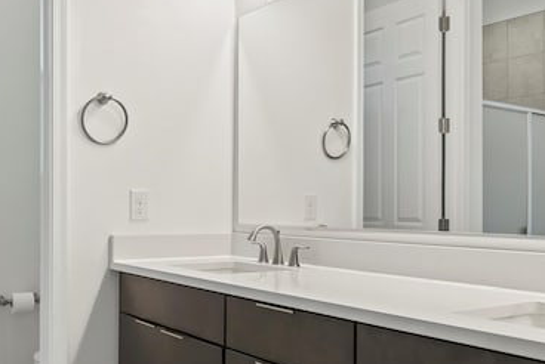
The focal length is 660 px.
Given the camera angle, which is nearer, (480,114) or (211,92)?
(480,114)

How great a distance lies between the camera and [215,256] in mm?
2594

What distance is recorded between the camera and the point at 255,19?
8.63 ft

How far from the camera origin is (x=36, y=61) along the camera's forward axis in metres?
3.26

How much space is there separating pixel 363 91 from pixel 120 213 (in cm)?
97

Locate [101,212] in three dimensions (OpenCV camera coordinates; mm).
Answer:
(-612, 109, 2349)

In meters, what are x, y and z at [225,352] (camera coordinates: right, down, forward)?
(-0.13, 0.46, 1.77)

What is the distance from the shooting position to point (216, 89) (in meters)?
2.68

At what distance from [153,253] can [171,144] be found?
16.8 inches

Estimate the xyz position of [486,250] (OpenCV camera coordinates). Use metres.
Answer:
(0.58, 0.19, 1.77)

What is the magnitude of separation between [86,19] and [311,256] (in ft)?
3.80

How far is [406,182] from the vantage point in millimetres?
2070

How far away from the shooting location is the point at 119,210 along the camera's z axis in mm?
2394

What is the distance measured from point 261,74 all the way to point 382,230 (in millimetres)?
863

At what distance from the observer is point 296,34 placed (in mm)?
2511

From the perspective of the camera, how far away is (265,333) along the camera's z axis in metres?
1.61

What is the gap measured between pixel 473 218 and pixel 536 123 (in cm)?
32

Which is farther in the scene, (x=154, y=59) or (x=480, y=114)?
(x=154, y=59)

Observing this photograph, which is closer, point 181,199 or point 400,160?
point 400,160

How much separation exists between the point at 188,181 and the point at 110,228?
376 mm

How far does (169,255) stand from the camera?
97.8 inches
